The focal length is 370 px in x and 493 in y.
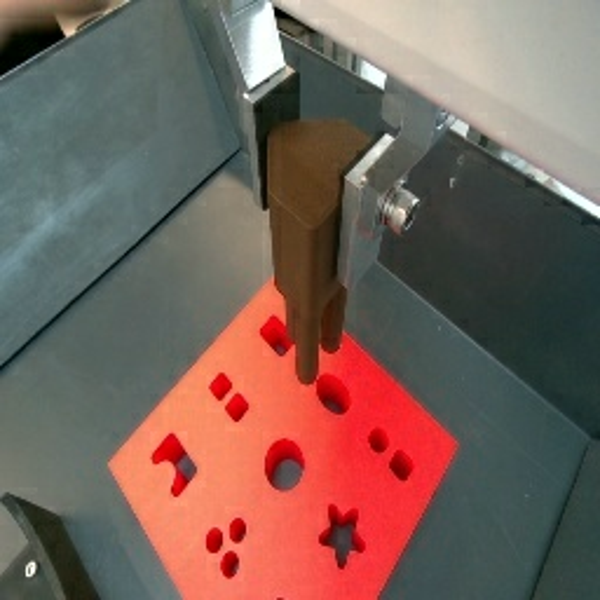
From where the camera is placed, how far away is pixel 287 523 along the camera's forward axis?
1.008 ft

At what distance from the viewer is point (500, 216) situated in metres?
0.33

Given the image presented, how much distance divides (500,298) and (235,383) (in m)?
0.28

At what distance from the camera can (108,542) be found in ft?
1.17

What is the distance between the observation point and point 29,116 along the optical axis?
0.45 m

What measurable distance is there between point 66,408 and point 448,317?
1.490 ft

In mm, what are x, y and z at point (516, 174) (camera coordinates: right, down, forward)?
(189, -80, 307)

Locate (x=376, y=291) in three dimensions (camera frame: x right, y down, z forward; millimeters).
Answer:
(105, -8, 462)

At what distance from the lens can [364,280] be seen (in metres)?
0.47

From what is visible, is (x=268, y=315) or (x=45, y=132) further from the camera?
(x=45, y=132)

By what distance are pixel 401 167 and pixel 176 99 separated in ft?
1.66

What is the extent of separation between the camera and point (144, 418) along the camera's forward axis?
1.339 feet

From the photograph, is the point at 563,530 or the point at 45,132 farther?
the point at 45,132

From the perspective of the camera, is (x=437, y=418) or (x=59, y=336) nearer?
(x=437, y=418)

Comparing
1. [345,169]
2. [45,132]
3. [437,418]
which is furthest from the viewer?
[45,132]

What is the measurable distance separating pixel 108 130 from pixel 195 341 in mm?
252

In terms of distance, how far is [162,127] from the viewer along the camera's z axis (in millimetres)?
525

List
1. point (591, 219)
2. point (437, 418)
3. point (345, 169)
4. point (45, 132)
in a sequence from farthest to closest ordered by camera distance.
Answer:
point (45, 132) > point (437, 418) > point (591, 219) > point (345, 169)

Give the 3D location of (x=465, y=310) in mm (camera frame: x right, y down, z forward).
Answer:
(196, 9, 414)

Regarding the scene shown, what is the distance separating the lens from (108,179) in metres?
0.49

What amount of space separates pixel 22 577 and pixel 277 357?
0.28m

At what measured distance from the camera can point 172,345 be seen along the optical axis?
1.464 feet

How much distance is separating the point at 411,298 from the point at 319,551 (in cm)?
25.4
